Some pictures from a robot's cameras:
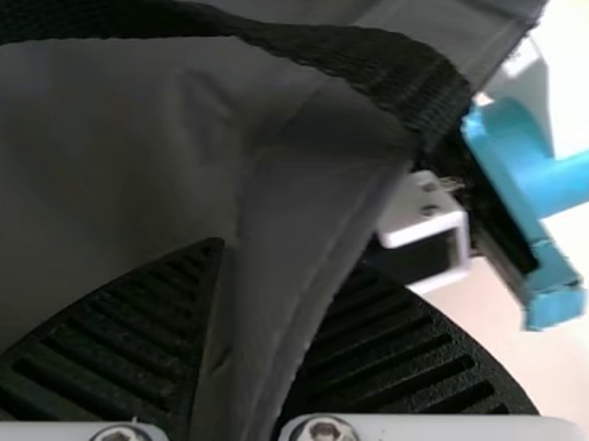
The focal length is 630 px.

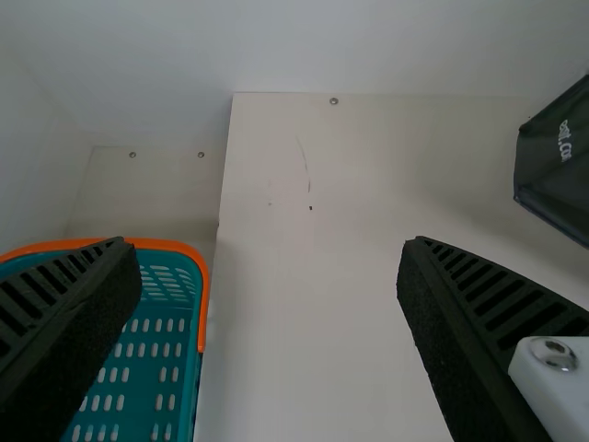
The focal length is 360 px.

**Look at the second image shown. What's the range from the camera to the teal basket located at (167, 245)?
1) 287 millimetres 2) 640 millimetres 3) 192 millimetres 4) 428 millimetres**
4

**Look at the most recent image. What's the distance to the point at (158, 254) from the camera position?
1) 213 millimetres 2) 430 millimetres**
2

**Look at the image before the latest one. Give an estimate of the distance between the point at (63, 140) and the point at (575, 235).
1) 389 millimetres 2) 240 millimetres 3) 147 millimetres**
1

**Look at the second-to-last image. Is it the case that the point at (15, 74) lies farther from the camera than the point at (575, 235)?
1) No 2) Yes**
1

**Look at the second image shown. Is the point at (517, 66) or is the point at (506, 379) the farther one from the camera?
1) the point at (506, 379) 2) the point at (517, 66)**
2

